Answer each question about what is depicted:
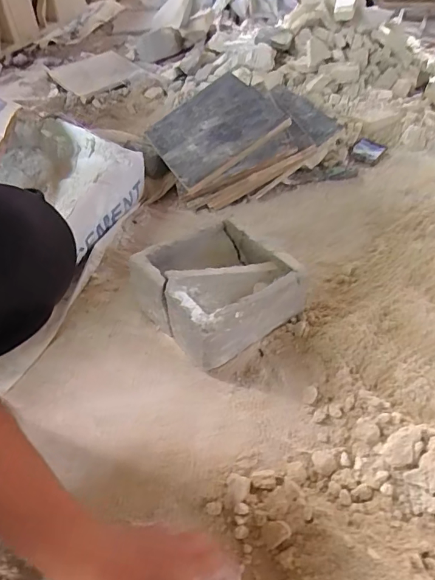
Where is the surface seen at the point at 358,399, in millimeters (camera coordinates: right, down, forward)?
(182, 140, 555)

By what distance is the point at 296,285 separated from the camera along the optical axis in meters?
0.62

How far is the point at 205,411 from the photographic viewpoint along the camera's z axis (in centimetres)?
57.5

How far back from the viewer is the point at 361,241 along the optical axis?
819 mm

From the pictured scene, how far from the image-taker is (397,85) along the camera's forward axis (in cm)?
117.1

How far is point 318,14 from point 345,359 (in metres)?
1.04

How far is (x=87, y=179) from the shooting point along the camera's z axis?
0.80 m

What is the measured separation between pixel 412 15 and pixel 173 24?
2.754 ft

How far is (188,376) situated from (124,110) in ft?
2.86

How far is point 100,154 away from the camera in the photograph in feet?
2.70

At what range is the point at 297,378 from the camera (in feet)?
1.97

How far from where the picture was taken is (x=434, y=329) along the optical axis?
602mm

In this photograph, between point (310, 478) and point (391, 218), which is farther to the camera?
point (391, 218)

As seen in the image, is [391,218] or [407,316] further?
[391,218]

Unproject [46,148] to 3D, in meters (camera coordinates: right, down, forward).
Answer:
(-0.358, -0.297, 0.903)

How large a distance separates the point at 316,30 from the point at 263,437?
3.666 feet

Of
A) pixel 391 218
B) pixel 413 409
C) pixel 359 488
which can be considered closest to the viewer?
pixel 359 488

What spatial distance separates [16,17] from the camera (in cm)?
147.0

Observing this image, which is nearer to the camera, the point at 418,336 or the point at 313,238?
the point at 418,336

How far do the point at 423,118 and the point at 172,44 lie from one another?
758 mm

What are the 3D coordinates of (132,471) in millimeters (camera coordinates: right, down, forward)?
(-104, 223, 531)

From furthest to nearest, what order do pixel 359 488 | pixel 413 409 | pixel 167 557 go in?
pixel 413 409
pixel 359 488
pixel 167 557

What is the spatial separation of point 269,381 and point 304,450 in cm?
10.2
